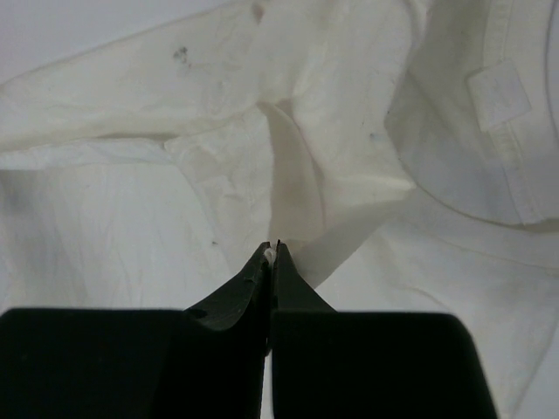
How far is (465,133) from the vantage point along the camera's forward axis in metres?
0.198

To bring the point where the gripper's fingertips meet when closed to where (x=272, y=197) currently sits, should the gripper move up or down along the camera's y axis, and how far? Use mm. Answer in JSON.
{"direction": "up", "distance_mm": 26}

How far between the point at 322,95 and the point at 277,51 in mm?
47

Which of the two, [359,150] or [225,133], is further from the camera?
[225,133]

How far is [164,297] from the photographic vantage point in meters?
0.352

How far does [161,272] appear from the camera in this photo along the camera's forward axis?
1.134 feet

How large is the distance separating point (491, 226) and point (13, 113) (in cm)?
51.2

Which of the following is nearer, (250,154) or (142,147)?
(250,154)

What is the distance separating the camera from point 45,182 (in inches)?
16.04

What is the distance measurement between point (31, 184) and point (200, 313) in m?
0.465

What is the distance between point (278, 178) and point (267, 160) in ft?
0.052

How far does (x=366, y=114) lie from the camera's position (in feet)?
0.694

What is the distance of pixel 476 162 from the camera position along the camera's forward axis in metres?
0.199

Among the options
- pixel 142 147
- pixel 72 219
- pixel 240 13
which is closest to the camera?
pixel 240 13

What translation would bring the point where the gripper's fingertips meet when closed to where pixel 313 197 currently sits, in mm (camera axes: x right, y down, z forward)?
(23, -25, 85)

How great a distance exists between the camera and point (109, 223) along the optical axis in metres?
0.367

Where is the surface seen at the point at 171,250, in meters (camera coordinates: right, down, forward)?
(-0.112, 0.042, 0.331)

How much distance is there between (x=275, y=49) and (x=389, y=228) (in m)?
0.145

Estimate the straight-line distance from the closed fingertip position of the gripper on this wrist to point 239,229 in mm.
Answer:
124

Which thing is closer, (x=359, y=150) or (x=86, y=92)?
(x=359, y=150)

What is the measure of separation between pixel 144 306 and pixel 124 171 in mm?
148

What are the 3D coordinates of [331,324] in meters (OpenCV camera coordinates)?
(0.004, 0.011, 0.033)

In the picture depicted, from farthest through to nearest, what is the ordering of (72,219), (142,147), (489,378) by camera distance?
(72,219) → (142,147) → (489,378)

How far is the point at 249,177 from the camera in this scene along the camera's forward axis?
0.254 m

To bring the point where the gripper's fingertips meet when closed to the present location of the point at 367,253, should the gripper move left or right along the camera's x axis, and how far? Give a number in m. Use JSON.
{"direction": "right", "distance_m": 0.062}

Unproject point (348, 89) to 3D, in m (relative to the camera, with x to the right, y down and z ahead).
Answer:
(0.038, -0.074, 0.215)

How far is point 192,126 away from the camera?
28.5 centimetres
